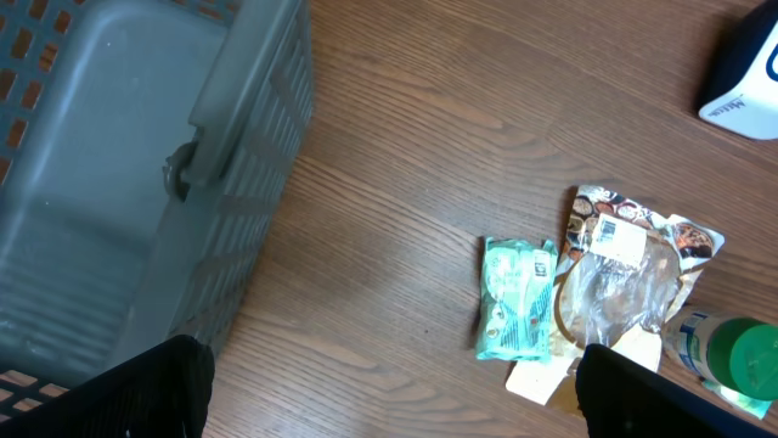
To centre the grey basket near (158,89) in the frame, would a right or left pan of the camera help?
Left.
Which side edge of the image, left or right, would the grey basket near (158,89) reach first if pushed sideways along the shortest route out?
Left.
